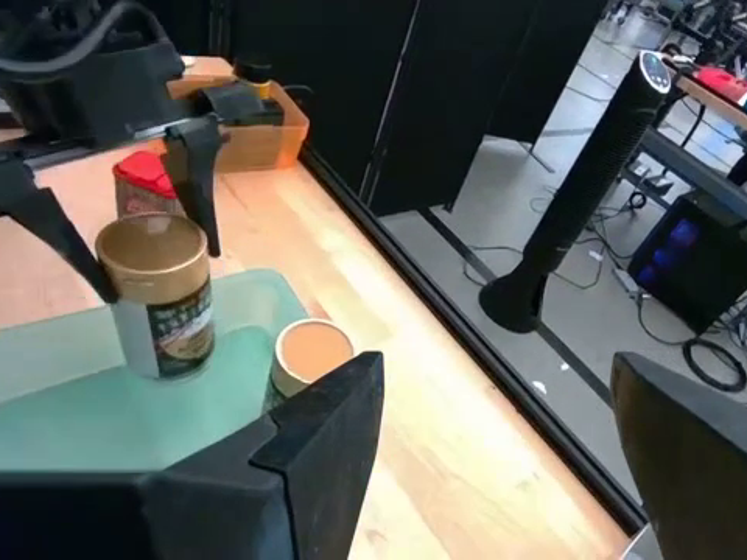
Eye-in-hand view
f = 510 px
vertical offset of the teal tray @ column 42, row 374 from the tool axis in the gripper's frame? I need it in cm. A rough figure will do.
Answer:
Down: 14 centimeters.
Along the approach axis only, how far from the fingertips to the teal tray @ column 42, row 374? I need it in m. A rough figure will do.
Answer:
Approx. 0.22 meters.
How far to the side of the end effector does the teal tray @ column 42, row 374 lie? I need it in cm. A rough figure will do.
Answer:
Left: 31 centimeters.
